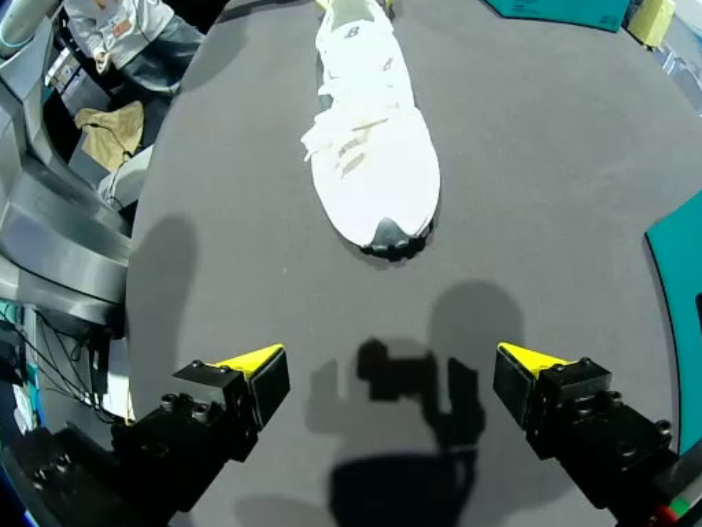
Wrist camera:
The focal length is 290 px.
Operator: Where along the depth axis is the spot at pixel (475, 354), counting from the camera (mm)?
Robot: 197 mm.
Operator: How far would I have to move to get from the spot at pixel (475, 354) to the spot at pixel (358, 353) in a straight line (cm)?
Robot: 8.9 cm.
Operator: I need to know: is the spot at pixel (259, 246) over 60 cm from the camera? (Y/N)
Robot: N.
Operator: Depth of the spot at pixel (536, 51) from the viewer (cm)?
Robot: 26.5 cm.
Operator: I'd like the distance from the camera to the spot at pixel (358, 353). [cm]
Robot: 21.9 cm.
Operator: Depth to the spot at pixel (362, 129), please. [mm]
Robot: 195 mm.
